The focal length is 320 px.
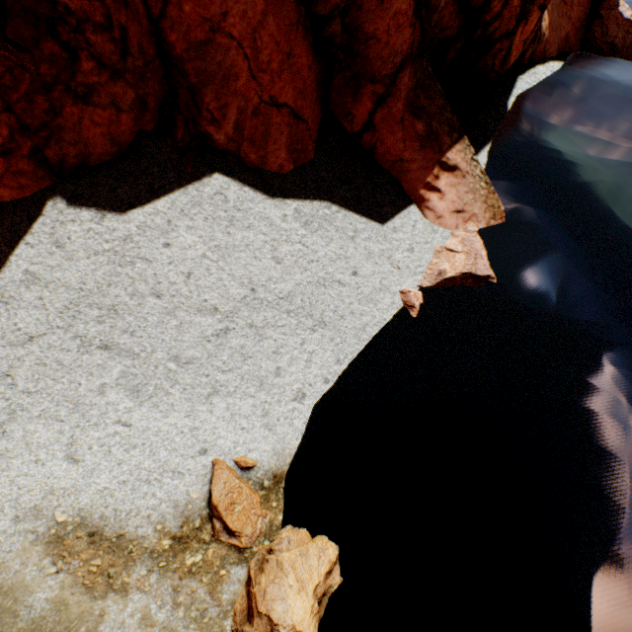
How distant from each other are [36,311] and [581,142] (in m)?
22.2

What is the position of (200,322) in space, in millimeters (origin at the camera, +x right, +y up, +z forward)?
(-2699, -151, 7414)

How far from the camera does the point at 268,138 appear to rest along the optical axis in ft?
28.9

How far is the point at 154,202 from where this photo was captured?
775cm

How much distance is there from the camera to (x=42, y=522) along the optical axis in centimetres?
541

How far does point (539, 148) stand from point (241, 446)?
1780 cm

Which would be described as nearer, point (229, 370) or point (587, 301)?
point (229, 370)

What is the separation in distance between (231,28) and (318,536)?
1192 centimetres

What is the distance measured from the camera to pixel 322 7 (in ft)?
31.6

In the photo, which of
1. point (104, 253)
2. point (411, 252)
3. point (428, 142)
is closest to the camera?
point (104, 253)

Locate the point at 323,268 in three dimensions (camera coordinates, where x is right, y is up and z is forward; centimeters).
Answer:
(21, 136, 897)

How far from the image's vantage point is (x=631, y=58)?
21188mm

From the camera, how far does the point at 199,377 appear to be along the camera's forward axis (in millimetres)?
7051

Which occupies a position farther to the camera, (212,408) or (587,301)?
(587,301)

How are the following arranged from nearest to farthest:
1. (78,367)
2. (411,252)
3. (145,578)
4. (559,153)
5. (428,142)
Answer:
(145,578) → (78,367) → (411,252) → (428,142) → (559,153)

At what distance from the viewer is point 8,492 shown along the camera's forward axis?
18.0 ft

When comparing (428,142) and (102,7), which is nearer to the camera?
(102,7)

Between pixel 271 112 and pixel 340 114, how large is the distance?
2797mm

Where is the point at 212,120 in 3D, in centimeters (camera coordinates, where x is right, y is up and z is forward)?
(-270, 511, 827)

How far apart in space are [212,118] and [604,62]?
27.5 metres

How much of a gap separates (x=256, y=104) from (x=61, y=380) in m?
8.17

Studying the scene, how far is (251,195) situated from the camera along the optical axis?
8648 mm

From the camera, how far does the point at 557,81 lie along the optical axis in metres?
18.5
